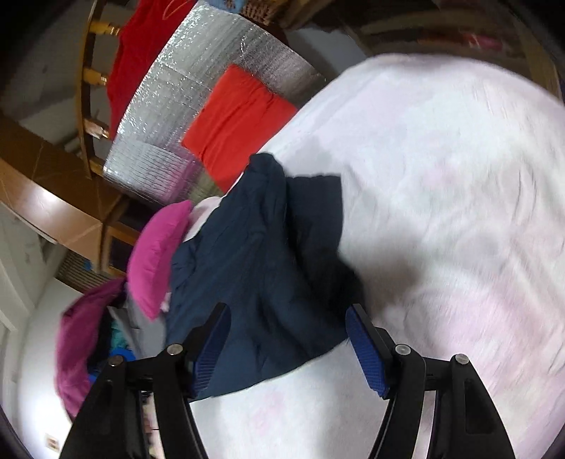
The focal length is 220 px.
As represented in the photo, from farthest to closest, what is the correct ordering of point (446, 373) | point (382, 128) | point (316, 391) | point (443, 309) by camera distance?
point (382, 128) > point (316, 391) > point (443, 309) > point (446, 373)

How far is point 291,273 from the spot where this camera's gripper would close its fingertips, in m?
0.037

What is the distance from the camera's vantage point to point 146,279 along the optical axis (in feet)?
1.787

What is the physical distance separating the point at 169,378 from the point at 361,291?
0.505 ft

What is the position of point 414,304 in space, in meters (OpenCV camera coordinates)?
(0.092, 0.040, 0.133)

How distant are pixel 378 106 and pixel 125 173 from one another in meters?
1.084

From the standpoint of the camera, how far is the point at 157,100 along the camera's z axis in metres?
0.611

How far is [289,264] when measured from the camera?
16.9cm

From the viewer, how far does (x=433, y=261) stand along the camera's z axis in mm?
134

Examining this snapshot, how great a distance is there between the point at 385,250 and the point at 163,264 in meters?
0.604

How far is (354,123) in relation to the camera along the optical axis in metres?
0.269

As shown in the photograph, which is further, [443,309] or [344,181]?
[344,181]

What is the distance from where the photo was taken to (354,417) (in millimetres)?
118

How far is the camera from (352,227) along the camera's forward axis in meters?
0.207

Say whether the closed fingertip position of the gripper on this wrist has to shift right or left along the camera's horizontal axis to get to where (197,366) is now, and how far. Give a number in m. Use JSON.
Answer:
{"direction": "left", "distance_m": 0.034}

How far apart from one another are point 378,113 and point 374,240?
0.191m

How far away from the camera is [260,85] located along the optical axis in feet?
1.920

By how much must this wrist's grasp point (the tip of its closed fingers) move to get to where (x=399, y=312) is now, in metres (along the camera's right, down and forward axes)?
(0.082, 0.011, 0.011)

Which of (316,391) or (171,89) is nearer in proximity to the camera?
(316,391)

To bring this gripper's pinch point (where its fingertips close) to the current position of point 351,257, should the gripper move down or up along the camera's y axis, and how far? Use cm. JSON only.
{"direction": "up", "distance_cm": 2.8}

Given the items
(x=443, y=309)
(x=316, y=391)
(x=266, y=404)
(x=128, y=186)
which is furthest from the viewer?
(x=128, y=186)

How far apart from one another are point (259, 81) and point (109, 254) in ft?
3.554

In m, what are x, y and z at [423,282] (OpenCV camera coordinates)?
(0.100, 0.025, 0.135)

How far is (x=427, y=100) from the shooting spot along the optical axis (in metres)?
0.176

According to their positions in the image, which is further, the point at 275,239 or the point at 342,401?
the point at 275,239

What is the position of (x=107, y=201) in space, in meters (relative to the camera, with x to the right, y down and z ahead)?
(-0.913, -0.242, 0.816)
